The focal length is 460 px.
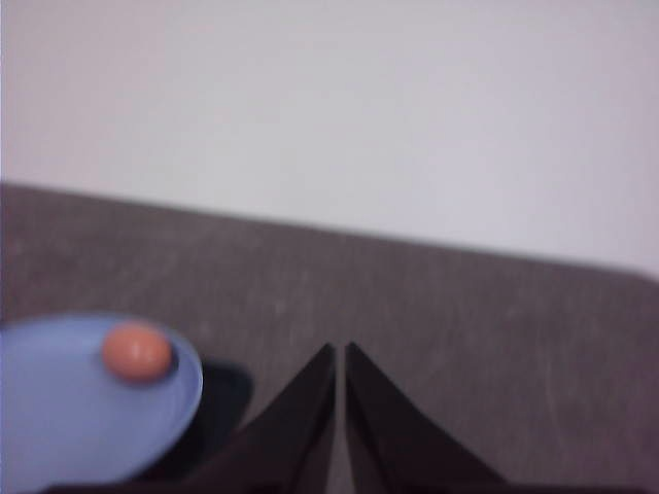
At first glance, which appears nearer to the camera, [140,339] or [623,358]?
[140,339]

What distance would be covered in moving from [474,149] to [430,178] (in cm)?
7.5

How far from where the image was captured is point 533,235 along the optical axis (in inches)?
29.23

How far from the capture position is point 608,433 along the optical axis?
40.1 centimetres

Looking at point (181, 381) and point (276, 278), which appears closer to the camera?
point (181, 381)

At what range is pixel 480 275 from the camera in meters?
0.67

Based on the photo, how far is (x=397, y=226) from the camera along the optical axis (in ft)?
2.48

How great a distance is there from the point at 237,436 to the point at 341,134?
661 millimetres

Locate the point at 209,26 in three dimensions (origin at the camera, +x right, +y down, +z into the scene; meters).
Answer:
(-0.183, -0.311, 0.663)

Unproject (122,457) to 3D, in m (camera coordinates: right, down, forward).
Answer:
(-0.143, 0.140, 0.309)

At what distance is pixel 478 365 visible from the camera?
1.538 feet

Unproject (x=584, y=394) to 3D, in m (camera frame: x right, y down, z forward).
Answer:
(0.235, 0.142, 0.447)

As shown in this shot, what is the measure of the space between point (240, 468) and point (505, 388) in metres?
0.42

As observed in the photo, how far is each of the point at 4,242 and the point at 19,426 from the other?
1.127 ft

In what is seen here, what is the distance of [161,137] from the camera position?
731 millimetres

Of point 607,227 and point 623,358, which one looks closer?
point 623,358

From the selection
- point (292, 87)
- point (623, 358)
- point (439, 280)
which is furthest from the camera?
point (292, 87)

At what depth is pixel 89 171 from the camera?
2.497 ft

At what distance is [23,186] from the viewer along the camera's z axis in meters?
0.76

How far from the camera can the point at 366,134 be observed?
0.70 m

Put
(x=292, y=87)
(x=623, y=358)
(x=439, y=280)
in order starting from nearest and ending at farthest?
(x=623, y=358) → (x=439, y=280) → (x=292, y=87)

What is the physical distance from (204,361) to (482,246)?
1.653 ft

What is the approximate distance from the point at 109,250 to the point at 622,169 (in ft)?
2.38
